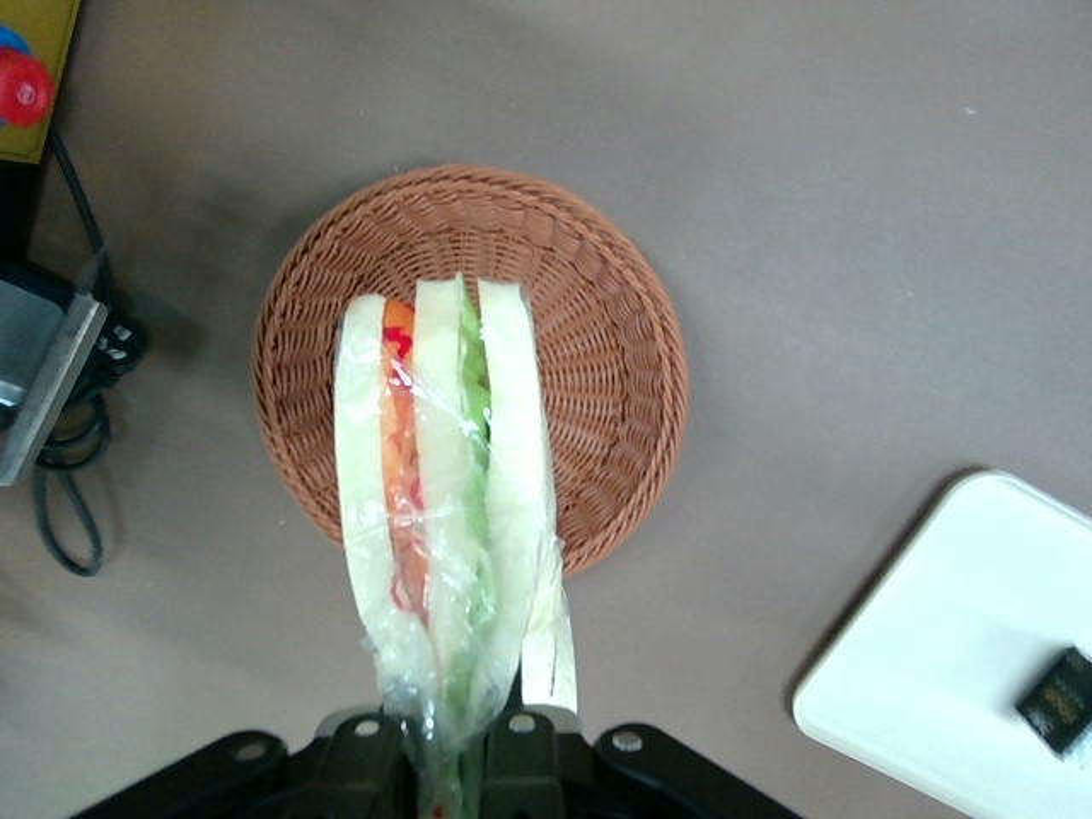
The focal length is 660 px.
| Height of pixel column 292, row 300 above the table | 4.7cm |
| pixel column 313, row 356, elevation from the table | 2.4cm |
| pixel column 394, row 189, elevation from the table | 5.3cm |
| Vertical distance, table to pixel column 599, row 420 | 1.5cm |
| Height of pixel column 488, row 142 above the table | 0.0cm |
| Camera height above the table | 48.3cm |
